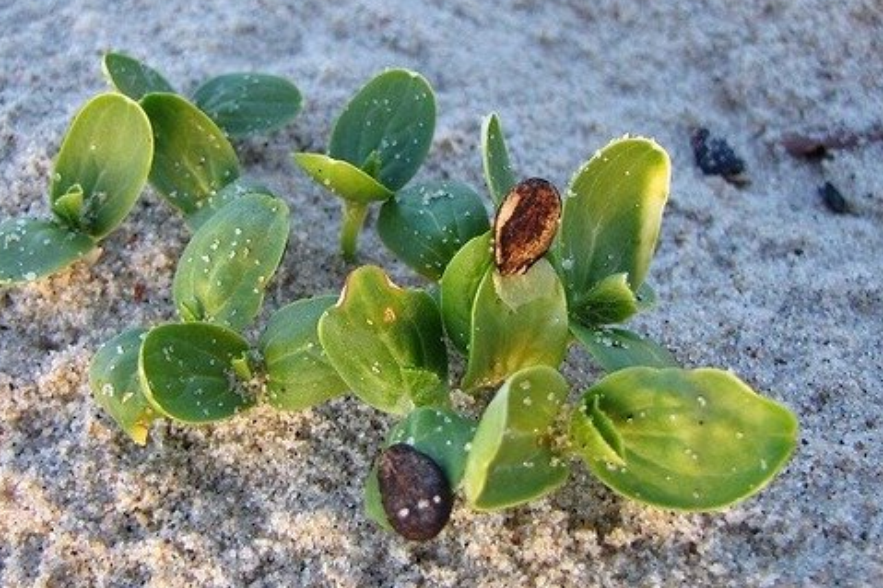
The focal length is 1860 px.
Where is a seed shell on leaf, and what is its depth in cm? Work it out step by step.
Pixel: (526, 225)
Opposite edges: (506, 273), (544, 181)
Size in pixels = √((544 − 506)² + (273 − 181)²) = 100 px
Actual size ≈ 1.2 cm
Distance = focal length × actual size / size in pixels = 1860 × 1.2 / 100 = 22.3 cm
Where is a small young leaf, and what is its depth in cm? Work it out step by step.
Pixel: (682, 435)
Opposite edges: (572, 426), (793, 446)
Size in pixels = √((793 − 572)² + (446 − 426)²) = 222 px
Actual size ≈ 2.6 cm
Distance = focal length × actual size / size in pixels = 1860 × 2.6 / 222 = 21.8 cm
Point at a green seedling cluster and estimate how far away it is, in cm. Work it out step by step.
Pixel: (388, 325)
Opposite edges: (56, 176), (791, 441)
Size in pixels = √((791 − 56)² + (441 − 176)²) = 781 px
Actual size ≈ 9.9 cm
Distance = focal length × actual size / size in pixels = 1860 × 9.9 / 781 = 23.6 cm
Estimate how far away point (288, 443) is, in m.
0.240
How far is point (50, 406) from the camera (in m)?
0.244
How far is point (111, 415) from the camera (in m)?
0.240
